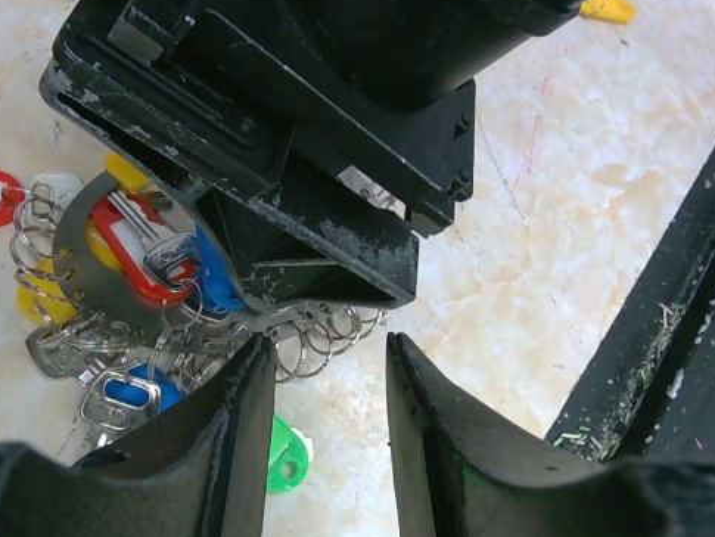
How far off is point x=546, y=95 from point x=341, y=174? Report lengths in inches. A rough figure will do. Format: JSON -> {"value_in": 9}
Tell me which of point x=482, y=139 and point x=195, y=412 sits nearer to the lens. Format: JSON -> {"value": "point x=195, y=412"}
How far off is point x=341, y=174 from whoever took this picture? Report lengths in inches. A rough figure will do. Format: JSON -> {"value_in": 6}
